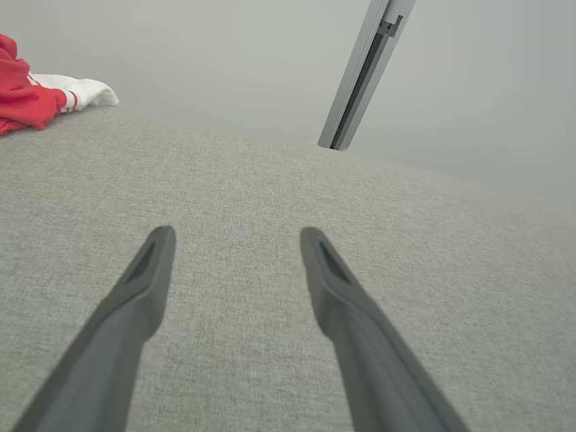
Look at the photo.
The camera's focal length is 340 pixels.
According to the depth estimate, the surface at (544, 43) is 63 centimetres from the camera.
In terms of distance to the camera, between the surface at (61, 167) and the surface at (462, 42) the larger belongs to the surface at (462, 42).
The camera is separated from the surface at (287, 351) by 17 centimetres.
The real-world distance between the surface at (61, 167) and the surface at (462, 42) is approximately 67 centimetres.
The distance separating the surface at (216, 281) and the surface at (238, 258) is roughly 2 centimetres.
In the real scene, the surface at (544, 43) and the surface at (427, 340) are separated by 69 centimetres, point to point.
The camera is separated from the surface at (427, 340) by 20 centimetres.
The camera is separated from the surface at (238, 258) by 21 centimetres.
